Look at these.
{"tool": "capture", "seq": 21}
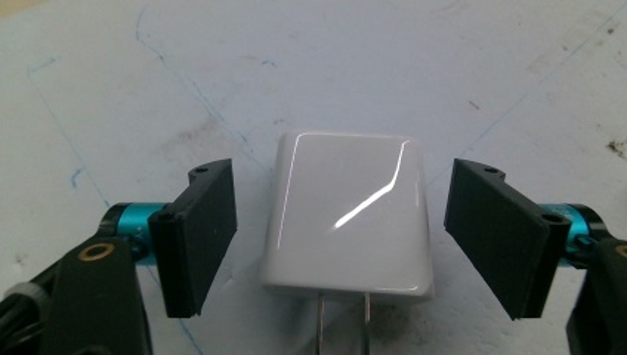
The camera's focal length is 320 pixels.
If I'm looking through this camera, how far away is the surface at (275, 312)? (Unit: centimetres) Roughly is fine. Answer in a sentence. It's roughly 10 centimetres from the lens.
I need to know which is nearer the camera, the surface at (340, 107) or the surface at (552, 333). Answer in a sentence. The surface at (552, 333) is closer.
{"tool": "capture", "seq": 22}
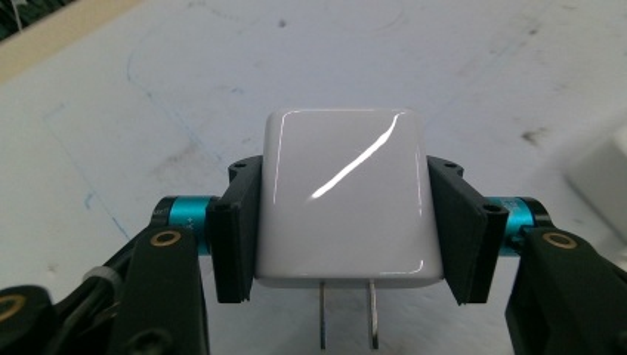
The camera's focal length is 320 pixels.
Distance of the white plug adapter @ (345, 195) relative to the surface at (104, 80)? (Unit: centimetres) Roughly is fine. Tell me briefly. Looks like 19 centimetres.
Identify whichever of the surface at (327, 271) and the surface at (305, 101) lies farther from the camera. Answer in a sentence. It's the surface at (305, 101).
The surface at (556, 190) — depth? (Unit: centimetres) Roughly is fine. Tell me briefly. About 14 centimetres.
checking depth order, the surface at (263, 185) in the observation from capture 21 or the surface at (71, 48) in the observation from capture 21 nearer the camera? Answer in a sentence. It's the surface at (263, 185) in the observation from capture 21.
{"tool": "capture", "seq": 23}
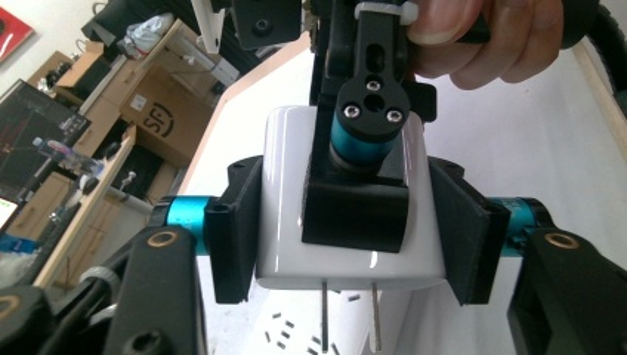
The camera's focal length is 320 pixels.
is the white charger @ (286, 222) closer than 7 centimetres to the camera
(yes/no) no
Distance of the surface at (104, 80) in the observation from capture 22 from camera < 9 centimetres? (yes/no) no
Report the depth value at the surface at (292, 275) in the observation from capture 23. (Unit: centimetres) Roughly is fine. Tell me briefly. Looks like 8 centimetres.
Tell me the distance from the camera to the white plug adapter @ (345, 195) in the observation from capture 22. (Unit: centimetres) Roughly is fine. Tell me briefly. About 9 centimetres.
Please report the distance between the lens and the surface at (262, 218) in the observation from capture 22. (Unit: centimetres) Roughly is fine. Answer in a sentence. It's 9 centimetres away.
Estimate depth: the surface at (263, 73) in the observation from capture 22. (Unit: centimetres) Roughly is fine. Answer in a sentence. It's 19 centimetres away.
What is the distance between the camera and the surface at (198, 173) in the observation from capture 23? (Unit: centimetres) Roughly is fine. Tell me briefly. Depth: 52 centimetres.
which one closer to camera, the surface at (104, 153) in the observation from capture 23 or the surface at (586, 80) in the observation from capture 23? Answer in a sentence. The surface at (586, 80) in the observation from capture 23 is closest.
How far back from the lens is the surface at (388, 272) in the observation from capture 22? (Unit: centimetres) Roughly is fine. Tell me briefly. Estimated at 8 centimetres.
